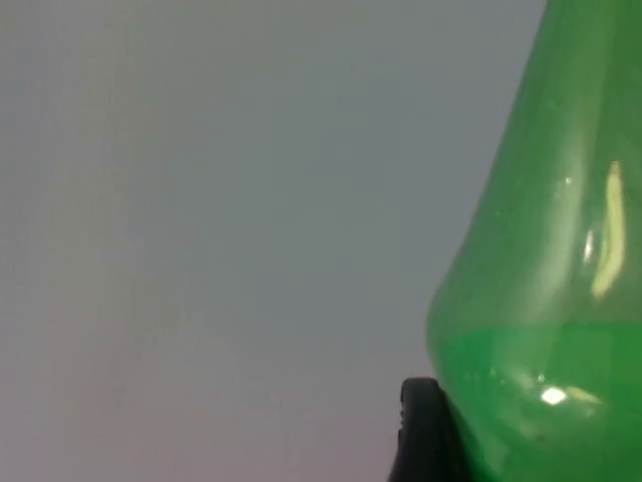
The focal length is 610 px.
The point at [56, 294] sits 27 cm from the camera.
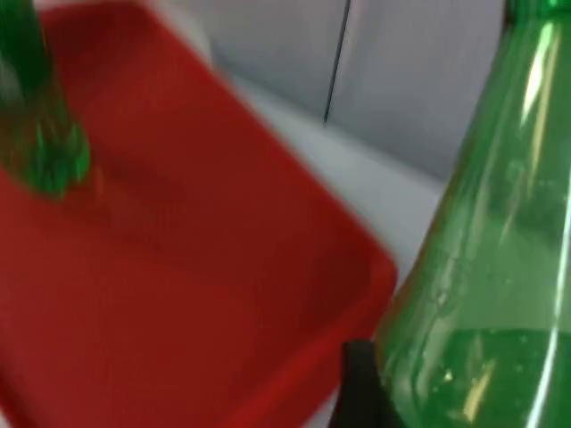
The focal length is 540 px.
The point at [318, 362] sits 33 cm from the camera.
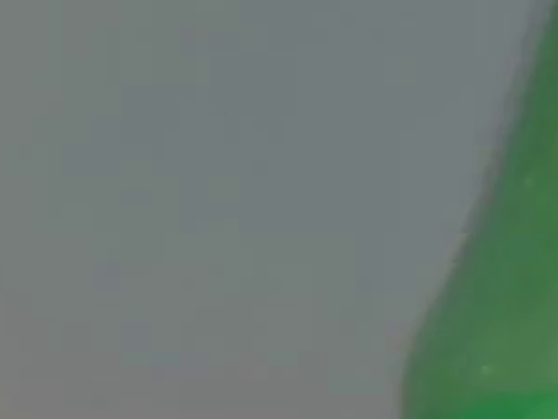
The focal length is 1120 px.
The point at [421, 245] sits 45 cm from the camera.
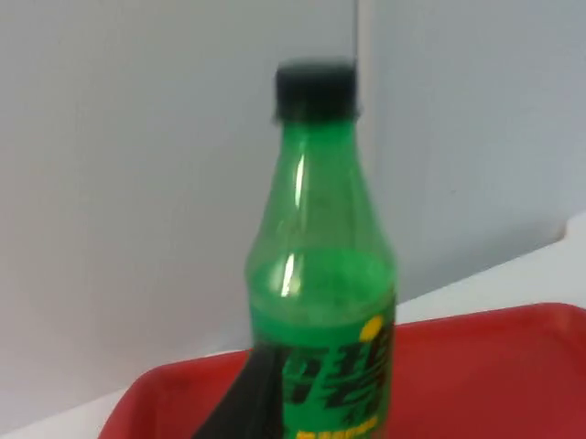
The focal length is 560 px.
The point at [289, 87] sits 19 cm from the camera.
